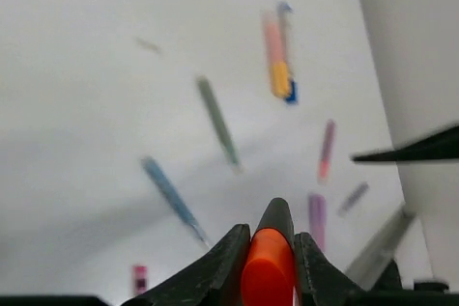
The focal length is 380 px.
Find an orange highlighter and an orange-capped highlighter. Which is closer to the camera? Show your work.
Orange highlighter: at (278, 67), depth ≈ 51.6 cm
Orange-capped highlighter: at (268, 277), depth ≈ 12.0 cm
Comparison: 12.0 < 51.6
Closer to the camera: orange-capped highlighter
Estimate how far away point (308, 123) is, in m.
0.586
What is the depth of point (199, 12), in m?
0.426
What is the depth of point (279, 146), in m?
0.523
